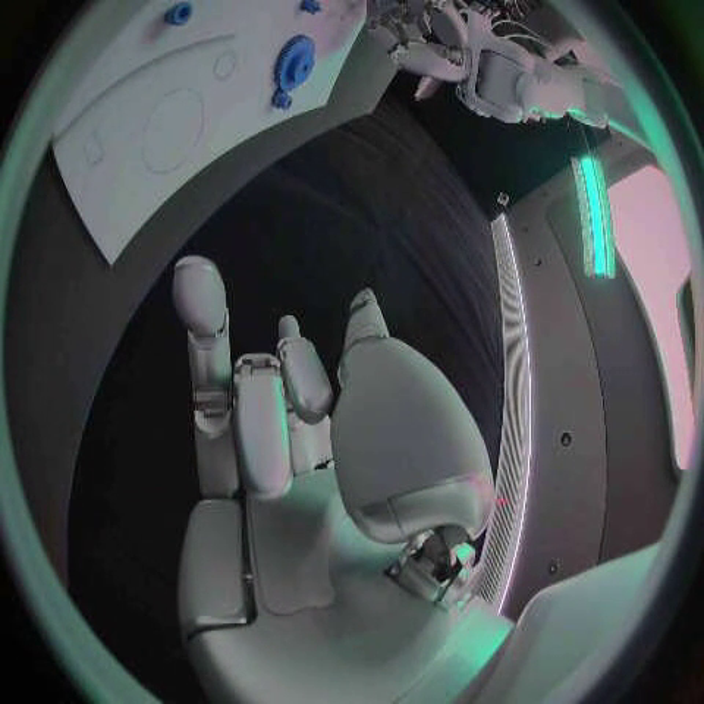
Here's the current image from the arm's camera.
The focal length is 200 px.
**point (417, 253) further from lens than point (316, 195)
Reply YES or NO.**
YES

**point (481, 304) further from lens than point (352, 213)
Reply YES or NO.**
YES

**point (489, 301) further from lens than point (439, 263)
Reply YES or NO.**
YES

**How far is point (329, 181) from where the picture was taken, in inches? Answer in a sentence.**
The z-distance from the camera to point (329, 181) is 33 inches.

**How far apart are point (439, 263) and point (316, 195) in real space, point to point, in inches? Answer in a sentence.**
The direct distance between point (439, 263) and point (316, 195) works out to 30 inches.

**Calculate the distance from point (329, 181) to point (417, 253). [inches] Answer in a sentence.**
A string stretched from point (329, 181) to point (417, 253) would measure 22 inches.

